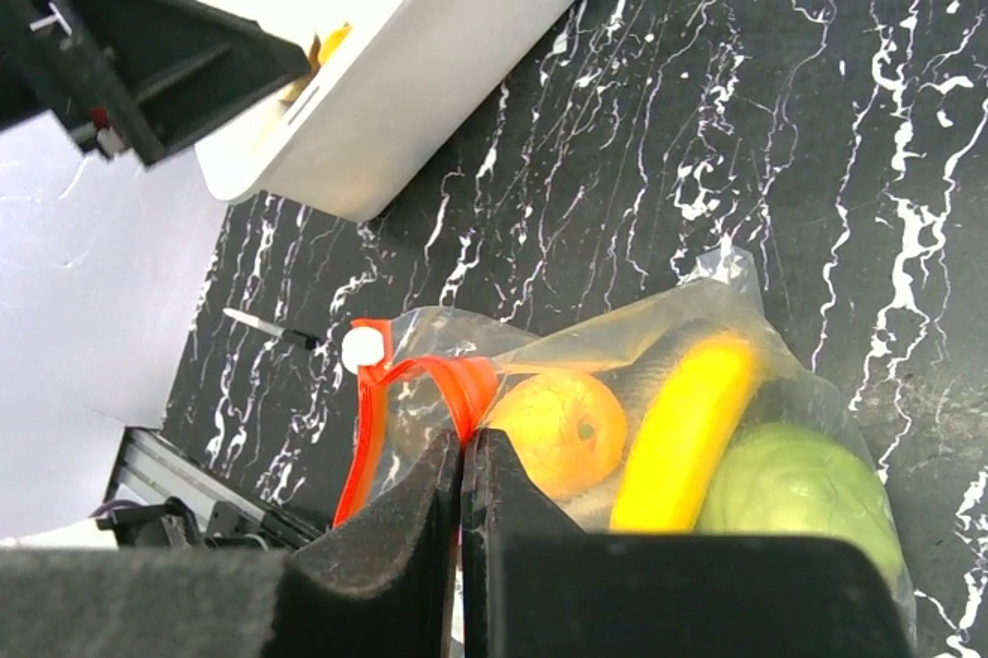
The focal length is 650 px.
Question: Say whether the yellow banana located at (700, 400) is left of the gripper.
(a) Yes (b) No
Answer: b

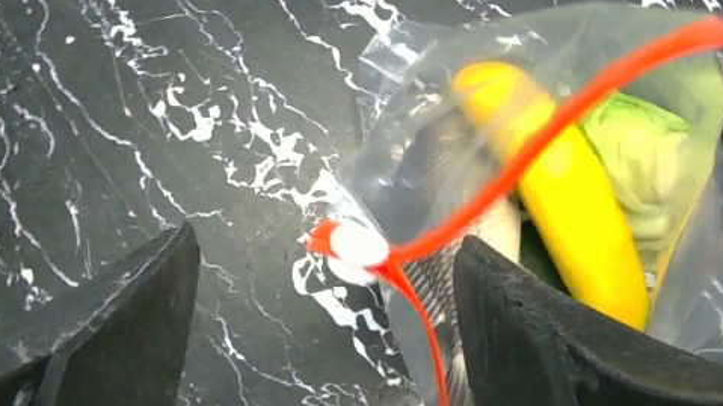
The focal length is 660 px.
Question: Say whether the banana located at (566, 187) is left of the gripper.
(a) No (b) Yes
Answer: a

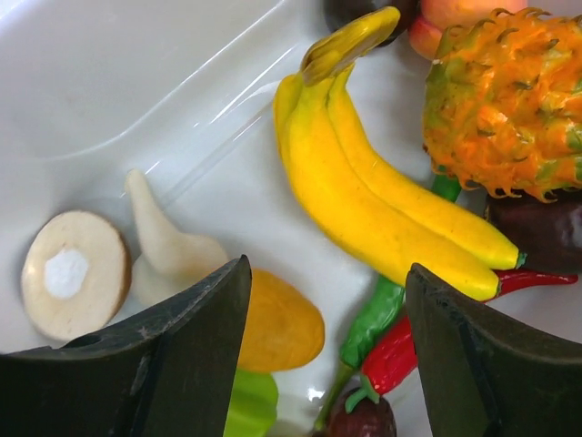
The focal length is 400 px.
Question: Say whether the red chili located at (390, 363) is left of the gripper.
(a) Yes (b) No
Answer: b

